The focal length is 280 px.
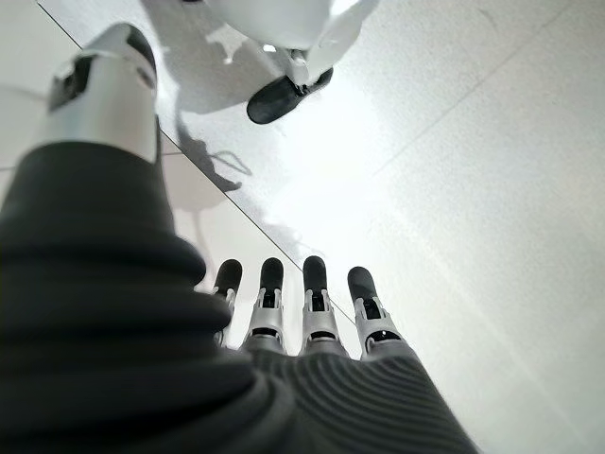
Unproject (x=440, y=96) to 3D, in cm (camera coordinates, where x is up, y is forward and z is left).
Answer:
(23.4, 49.5, -28.6)

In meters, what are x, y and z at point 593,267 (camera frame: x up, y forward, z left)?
(-0.079, 0.574, -0.661)

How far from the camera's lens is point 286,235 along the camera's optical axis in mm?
574

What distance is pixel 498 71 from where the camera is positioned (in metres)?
0.479

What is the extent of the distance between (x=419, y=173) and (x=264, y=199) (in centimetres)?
30.0

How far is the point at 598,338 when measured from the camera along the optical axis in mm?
619

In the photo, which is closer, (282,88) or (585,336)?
(282,88)

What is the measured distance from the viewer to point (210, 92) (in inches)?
20.09

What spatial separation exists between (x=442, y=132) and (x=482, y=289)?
13.42 inches

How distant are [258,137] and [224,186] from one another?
115 mm

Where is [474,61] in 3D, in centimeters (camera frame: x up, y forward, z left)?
(28.7, 47.6, -33.3)

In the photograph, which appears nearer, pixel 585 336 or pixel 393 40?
pixel 393 40

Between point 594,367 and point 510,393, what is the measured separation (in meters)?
0.211

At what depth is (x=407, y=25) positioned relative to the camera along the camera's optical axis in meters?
0.466

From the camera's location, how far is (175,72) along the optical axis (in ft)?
1.651

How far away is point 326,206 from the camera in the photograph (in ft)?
1.823

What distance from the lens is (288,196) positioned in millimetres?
553

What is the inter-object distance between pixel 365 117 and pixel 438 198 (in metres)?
0.211

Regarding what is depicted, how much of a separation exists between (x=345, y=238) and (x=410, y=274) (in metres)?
0.159

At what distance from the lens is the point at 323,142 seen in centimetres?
52.5
